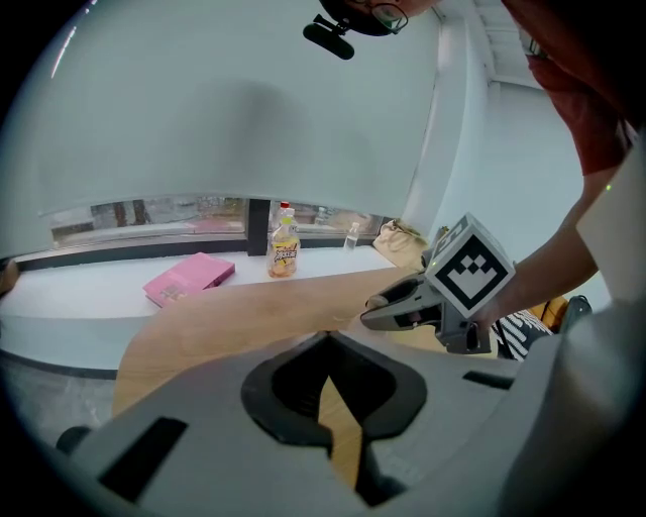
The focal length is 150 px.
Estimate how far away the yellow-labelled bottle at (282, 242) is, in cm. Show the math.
Actual size ≈ 9.4 cm
Edges: (268, 242), (299, 242)
Apparent size = 299 − 268 = 31 px
Depth = focal length × actual size / apparent size = 150 × 9.4 / 31 = 45.5 cm
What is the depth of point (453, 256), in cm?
11.2
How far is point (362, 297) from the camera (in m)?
0.417
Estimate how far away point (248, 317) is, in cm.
27.9
